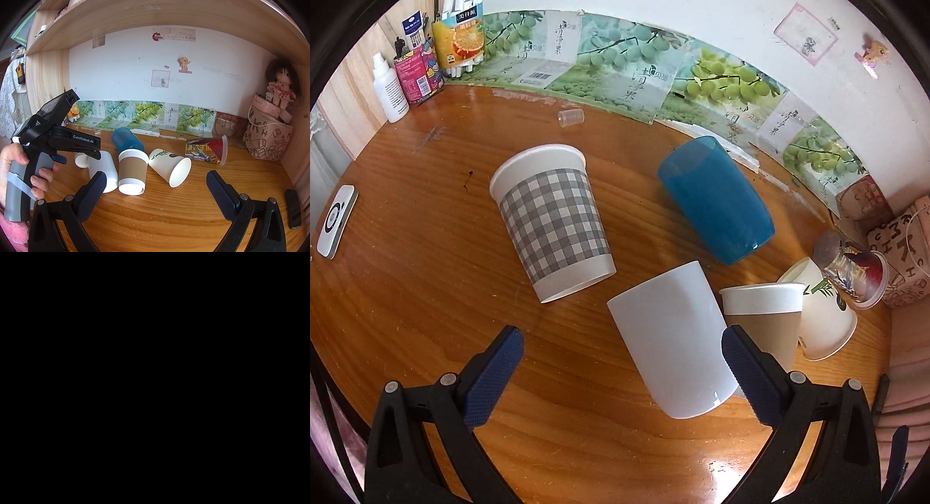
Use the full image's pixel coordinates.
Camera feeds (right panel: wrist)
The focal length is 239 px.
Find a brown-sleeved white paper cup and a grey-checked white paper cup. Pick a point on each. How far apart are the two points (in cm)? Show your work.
Brown-sleeved white paper cup: at (767, 322), depth ≈ 12.6 cm
Grey-checked white paper cup: at (552, 221), depth ≈ 12.4 cm
Offset in the image plane ≈ 14.3 cm
Depth offset = 12.6 - 12.4 = 0.2 cm
Distance = sqrt(offset in the image plane^2 + depth offset^2) = sqrt(14.3^2 + 0.2^2) = 14.3 cm
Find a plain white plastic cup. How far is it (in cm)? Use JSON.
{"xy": [672, 341], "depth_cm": 12.3}
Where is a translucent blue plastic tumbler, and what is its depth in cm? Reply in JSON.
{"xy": [717, 198], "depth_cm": 16.9}
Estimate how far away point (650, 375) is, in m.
0.131
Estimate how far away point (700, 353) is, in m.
0.121
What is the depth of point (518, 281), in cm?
16.6
